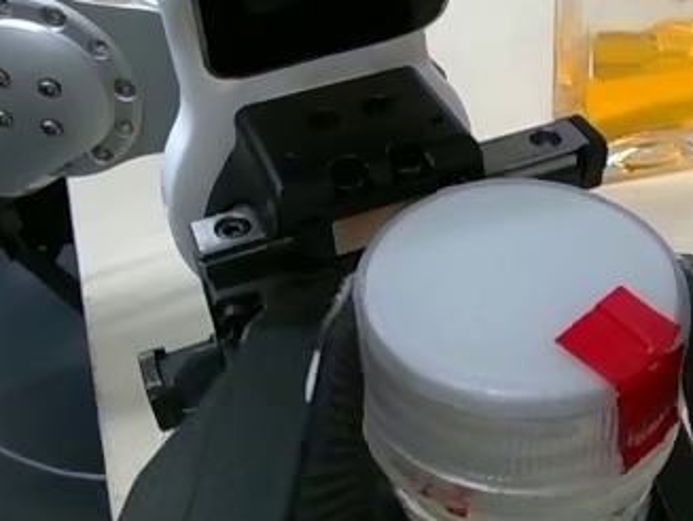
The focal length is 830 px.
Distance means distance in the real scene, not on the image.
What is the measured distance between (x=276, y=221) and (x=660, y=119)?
31.5 centimetres

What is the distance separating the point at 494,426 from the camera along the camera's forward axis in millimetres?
81

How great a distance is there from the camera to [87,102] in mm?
224

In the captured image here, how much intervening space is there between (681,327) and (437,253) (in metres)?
0.03

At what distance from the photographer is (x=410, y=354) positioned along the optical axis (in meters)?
0.09

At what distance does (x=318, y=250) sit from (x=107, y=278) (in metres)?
0.28

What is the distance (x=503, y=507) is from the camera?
0.09m

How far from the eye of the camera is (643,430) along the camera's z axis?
8.4 centimetres

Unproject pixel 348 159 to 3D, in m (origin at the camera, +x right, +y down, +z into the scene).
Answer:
(0.000, -0.017, 0.139)

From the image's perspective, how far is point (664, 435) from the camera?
0.09m

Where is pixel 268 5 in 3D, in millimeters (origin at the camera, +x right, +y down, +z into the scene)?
(-11, -37, 123)

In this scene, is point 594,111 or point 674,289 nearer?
point 674,289

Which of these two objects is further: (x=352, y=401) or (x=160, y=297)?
(x=160, y=297)

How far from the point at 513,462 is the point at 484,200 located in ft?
0.12

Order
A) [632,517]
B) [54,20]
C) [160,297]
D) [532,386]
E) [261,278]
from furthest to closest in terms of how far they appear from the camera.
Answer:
[160,297] > [54,20] > [261,278] > [632,517] > [532,386]

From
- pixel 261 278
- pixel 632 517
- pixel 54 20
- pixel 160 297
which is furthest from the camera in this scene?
pixel 160 297

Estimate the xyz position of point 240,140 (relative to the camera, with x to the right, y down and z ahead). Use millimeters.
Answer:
(-18, -21, 148)

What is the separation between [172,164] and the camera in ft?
0.54

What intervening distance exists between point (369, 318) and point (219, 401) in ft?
0.08

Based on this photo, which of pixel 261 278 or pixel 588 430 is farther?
pixel 261 278

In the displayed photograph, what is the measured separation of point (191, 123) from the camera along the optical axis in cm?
15.3

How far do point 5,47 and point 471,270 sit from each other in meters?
0.16

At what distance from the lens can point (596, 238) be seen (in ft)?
0.31
